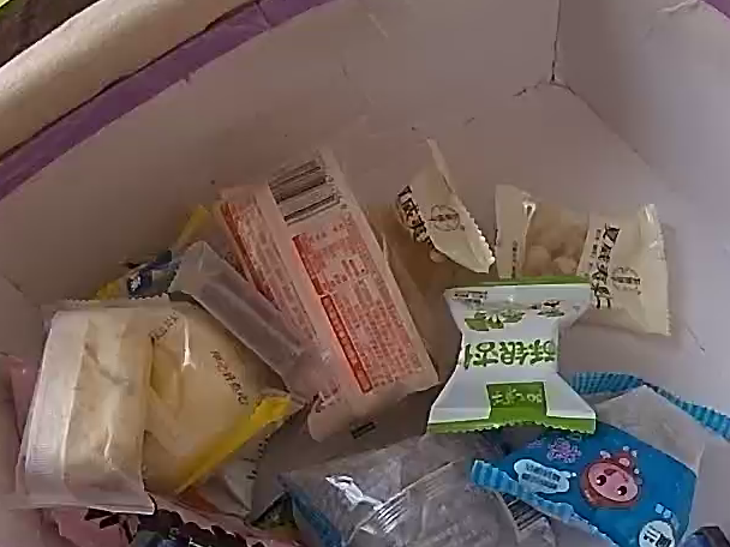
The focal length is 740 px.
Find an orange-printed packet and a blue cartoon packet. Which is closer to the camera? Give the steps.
Orange-printed packet: at (309, 252), depth ≈ 27.3 cm
Blue cartoon packet: at (622, 480), depth ≈ 23.8 cm
Compare the depths: 23.8 < 27.3
Closer: blue cartoon packet
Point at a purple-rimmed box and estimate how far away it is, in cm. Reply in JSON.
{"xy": [576, 62], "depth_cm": 35.1}
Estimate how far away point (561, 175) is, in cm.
35.0
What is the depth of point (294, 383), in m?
0.26
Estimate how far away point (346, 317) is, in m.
0.27
